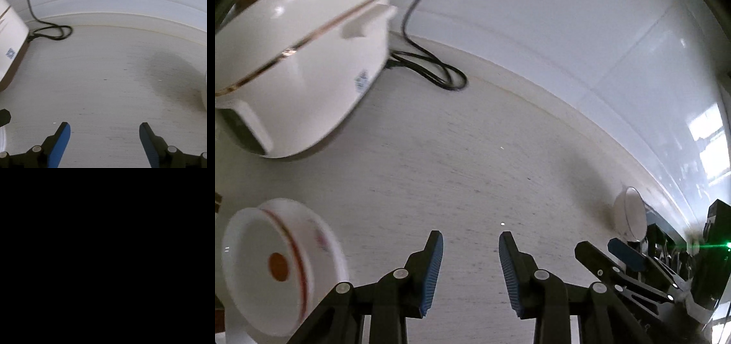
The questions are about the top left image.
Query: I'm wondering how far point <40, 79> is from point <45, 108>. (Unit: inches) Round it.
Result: 3 in.
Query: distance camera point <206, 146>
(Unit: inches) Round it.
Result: 6 in.
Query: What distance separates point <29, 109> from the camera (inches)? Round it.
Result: 9 in.
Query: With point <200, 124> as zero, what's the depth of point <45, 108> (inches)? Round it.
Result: 2 in.
